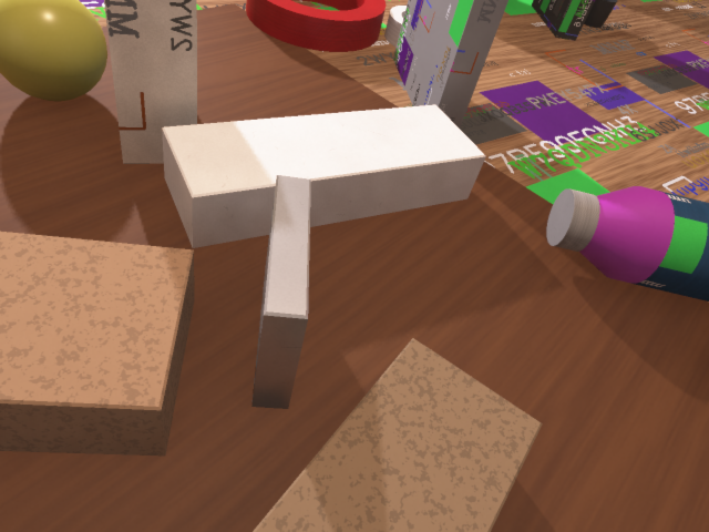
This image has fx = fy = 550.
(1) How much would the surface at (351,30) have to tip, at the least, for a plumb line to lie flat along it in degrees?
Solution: 0°
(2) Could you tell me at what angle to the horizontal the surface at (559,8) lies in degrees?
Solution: 90°
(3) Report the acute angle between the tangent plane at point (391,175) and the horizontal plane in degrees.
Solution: 89°
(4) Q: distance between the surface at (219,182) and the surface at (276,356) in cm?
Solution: 9 cm
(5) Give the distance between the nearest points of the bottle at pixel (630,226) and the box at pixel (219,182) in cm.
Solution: 4 cm
